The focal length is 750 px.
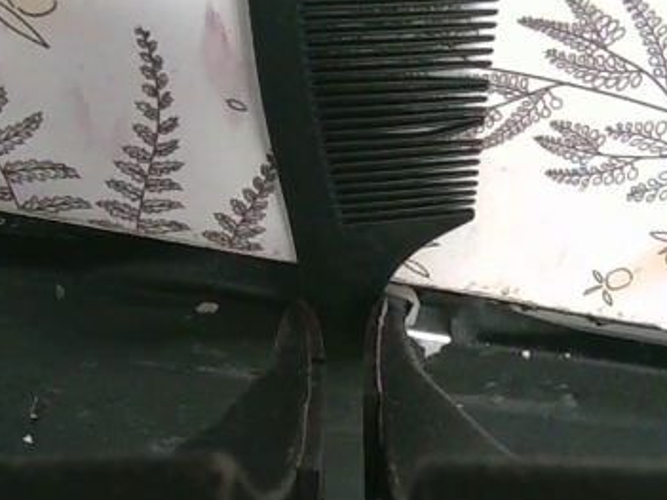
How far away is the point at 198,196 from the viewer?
0.13 m

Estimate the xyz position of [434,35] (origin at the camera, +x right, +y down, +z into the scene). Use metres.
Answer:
(0.016, -0.033, 0.114)

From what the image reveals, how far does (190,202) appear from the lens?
0.13 meters

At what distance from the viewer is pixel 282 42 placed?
11.1 cm

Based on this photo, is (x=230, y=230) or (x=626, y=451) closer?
(x=230, y=230)

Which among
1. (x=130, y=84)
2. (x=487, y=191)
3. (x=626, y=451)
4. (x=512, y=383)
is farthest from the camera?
(x=626, y=451)

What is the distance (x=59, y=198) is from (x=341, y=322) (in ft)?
0.18

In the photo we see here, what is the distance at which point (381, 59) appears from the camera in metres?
0.12

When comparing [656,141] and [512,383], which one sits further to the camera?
[512,383]

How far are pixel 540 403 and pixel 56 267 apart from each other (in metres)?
0.11

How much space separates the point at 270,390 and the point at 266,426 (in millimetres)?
13

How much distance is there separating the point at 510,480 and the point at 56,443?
148 millimetres

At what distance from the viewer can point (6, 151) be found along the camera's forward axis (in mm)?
119

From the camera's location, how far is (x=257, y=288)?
5.68 inches

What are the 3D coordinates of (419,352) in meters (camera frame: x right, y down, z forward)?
(0.018, 0.022, 0.161)

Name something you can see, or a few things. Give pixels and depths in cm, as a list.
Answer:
- comb (386, 16): 11.1 cm

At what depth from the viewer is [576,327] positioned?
0.16 metres

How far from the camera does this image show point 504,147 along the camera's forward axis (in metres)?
0.13
